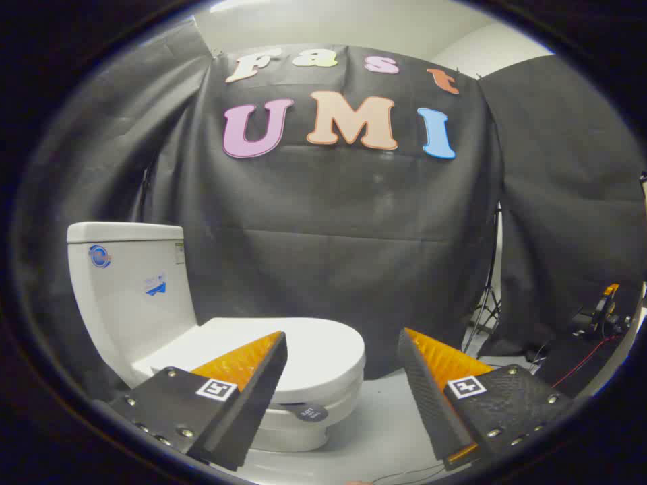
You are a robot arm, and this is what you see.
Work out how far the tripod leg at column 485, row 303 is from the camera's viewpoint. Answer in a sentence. In camera coordinates, the tripod leg at column 485, row 303 has a depth of 890 millimeters.
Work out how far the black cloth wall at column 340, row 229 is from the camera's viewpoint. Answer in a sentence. In camera coordinates, the black cloth wall at column 340, row 229 has a depth of 793 millimeters.
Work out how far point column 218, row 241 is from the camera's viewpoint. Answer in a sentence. In camera coordinates, point column 218, row 241 has a depth of 798 millimeters.
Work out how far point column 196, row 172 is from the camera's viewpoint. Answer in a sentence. In camera coordinates, point column 196, row 172 has a depth of 794 millimeters.
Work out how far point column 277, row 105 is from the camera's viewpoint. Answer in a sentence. In camera coordinates, point column 277, row 105 has a depth of 779 millimeters.
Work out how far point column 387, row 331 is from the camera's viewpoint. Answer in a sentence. In camera coordinates, point column 387, row 331 has a depth of 791 millimeters.
